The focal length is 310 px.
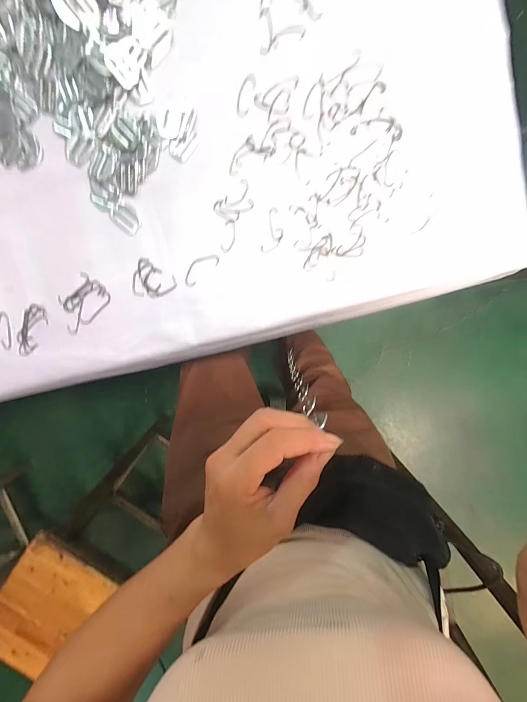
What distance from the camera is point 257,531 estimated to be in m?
0.20

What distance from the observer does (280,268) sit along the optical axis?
34.5cm

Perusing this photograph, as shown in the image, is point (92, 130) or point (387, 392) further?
point (387, 392)

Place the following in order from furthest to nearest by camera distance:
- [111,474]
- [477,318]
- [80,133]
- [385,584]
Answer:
[477,318]
[111,474]
[80,133]
[385,584]

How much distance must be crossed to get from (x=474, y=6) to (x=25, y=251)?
52.1 centimetres

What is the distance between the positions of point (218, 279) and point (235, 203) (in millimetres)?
83

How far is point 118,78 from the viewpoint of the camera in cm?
31.4

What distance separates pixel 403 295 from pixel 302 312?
117mm

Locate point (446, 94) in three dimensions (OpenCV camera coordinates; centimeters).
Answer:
(18.6, -26.0, 31.8)

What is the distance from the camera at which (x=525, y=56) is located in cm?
104.4

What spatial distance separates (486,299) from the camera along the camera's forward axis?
1.08 m

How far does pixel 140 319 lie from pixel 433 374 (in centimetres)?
111.0

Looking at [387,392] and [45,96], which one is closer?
[45,96]

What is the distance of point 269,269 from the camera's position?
0.34 m

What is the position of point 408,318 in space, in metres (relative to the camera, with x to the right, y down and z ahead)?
(0.512, -0.115, 1.106)

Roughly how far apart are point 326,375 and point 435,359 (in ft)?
2.07

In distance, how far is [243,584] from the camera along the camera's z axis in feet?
1.00

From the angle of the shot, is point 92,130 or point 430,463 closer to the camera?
point 92,130

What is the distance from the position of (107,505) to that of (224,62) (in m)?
1.27

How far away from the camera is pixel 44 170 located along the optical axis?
0.34m

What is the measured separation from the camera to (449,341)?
44.28 inches

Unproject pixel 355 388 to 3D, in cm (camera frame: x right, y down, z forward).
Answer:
(33.4, 13.7, 113.9)

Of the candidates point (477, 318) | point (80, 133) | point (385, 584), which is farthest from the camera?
point (477, 318)
